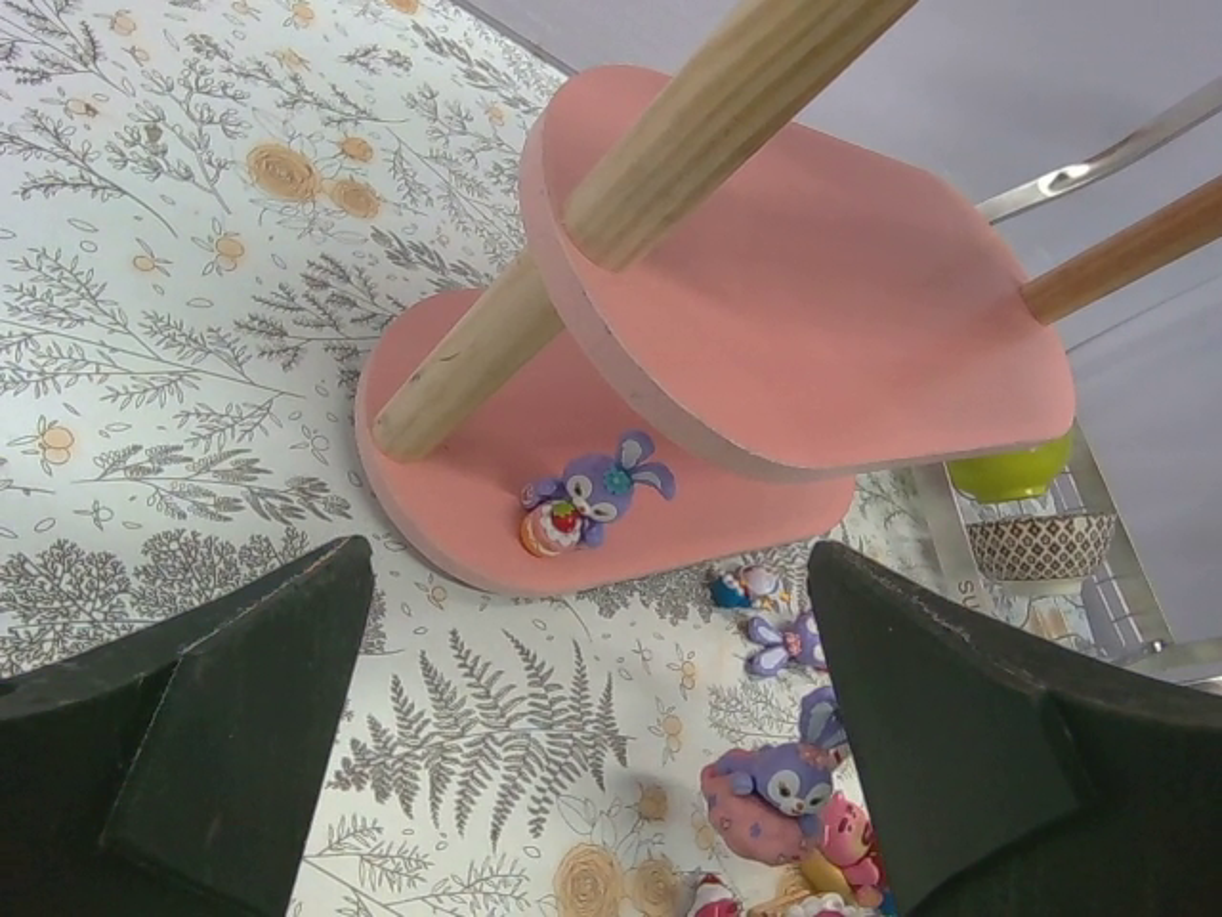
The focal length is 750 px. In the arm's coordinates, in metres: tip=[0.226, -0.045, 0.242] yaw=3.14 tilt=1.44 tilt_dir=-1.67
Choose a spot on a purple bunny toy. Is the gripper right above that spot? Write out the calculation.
Purple bunny toy: pixel (569, 507)
Spot straight below the gripper: (273, 731)
Gap right in the image ≈ 0.099 m
Gap up in the image ≈ 0.107 m
Image right, in the arm's axes = (cos(yaw), sin(yaw)) = (cos(3.14), sin(3.14)) = (-1.000, 0.002)
Image up, in the arm's axes = (-sin(yaw), cos(yaw)) = (-0.002, -1.000)
Move = gap right × image right + gap up × image up = 0.099 × (-1.000, 0.002) + 0.107 × (-0.002, -1.000) = (-0.099, -0.107) m
Target = tip + move = (0.226, -0.045) + (-0.099, -0.107) = (0.127, -0.152) m
Distance to move = √((-0.099)² + (-0.107)²) = 0.146 m
Lined up (within 0.02 m)? 0.146 ≥ 0.02, so no
